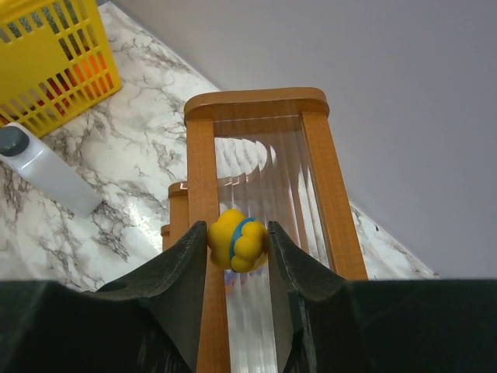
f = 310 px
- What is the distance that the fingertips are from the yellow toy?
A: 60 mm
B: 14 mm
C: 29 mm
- B
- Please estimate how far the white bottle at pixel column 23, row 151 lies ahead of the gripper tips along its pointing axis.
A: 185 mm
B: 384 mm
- A
